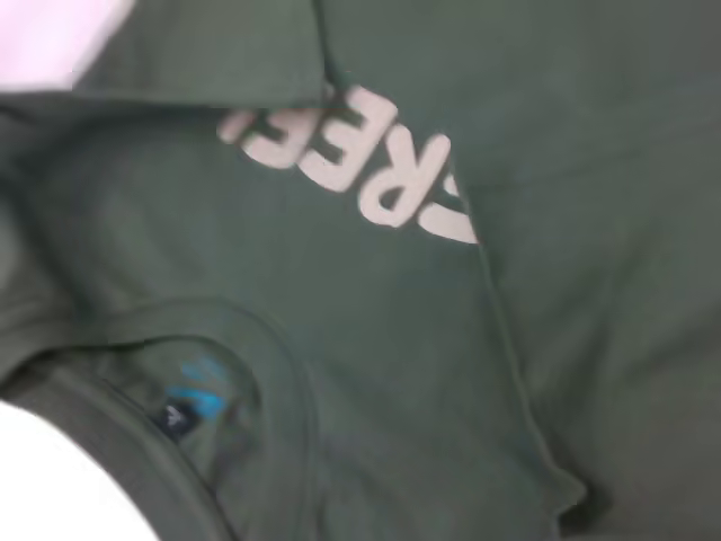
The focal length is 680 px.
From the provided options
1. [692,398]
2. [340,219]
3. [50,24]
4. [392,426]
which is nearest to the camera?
[692,398]

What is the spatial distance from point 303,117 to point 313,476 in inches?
7.22

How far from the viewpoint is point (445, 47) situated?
33.4cm

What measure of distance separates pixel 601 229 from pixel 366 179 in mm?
112

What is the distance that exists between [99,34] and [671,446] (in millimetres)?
418

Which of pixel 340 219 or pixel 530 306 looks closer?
pixel 530 306

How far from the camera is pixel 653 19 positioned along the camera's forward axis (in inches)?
11.55

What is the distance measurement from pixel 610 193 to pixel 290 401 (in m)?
0.158

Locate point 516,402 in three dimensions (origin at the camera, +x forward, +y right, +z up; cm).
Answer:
(25.6, 5.6, -4.9)

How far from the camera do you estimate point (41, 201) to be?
41.7cm

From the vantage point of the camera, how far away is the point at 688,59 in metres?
0.281

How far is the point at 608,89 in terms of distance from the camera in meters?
0.291

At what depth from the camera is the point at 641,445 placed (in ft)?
0.764

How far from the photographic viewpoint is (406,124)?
1.077 ft

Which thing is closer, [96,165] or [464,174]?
[464,174]

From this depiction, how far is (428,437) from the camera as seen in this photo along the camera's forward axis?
0.865 feet

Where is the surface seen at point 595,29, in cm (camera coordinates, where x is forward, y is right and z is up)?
(30.3, 10.0, 10.7)

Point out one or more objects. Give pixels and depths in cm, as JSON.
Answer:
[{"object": "partly covered letters", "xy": [361, 163], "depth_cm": 33.1}, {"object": "label", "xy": [186, 409], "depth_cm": 31.5}, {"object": "collar", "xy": [286, 373], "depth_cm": 30.2}]
